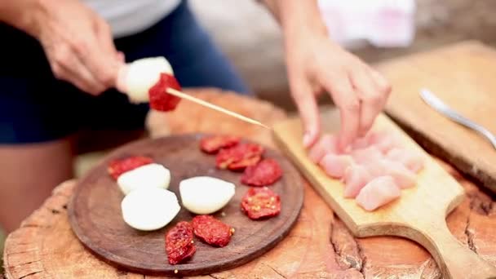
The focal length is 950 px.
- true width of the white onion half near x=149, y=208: 55 millimetres
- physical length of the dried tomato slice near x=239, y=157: 53 millimetres
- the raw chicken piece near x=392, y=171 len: 52 millimetres
